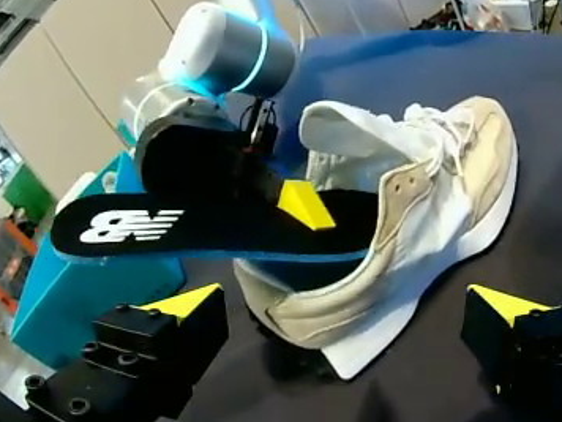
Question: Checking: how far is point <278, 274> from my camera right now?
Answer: Around 0.218 meters

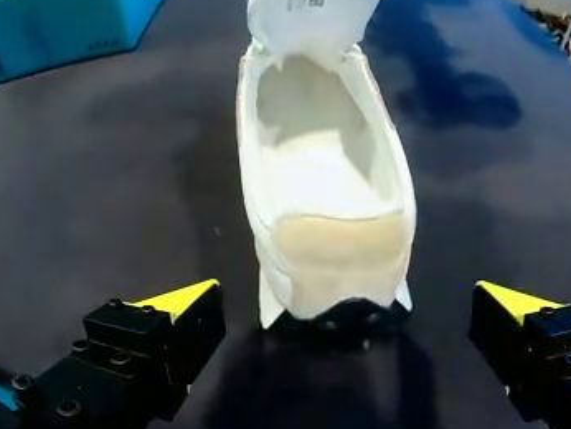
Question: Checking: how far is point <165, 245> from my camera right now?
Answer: Around 0.250 meters

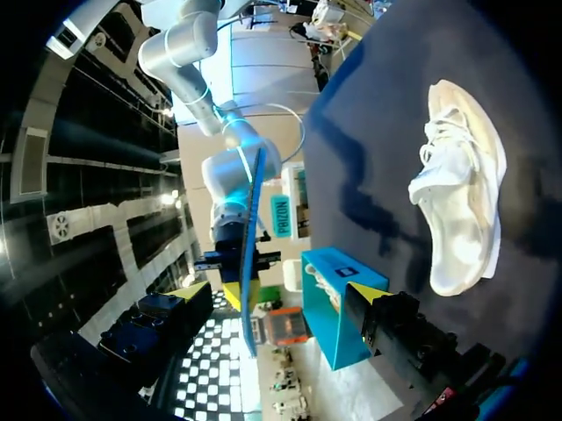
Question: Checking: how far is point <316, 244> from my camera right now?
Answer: Around 0.936 meters

